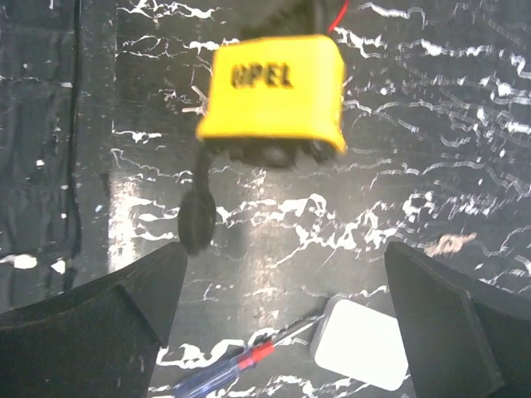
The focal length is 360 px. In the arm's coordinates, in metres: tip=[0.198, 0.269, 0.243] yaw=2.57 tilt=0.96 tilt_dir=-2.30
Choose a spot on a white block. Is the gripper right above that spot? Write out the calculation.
White block: at (356, 347)
Spot straight below the gripper: (238, 235)
Error right in the picture ≈ 0.119 m
Error up in the picture ≈ -0.116 m
Picture right, in the arm's axes = (cos(yaw), sin(yaw)) = (cos(2.57), sin(2.57)) = (-0.841, 0.541)
Picture up, in the arm's axes = (-sin(yaw), cos(yaw)) = (-0.541, -0.841)
Move = error right × picture right + error up × picture up = 0.119 × (-0.841, 0.541) + (-0.116) × (-0.541, -0.841) = (-0.037, 0.162) m
New position = tip + move = (0.198, 0.269) + (-0.037, 0.162) = (0.161, 0.431) m
Distance to move = √((-0.037)² + 0.162²) = 0.166 m
Lined up (within 0.02 m)? 0.166 ≥ 0.02, so no
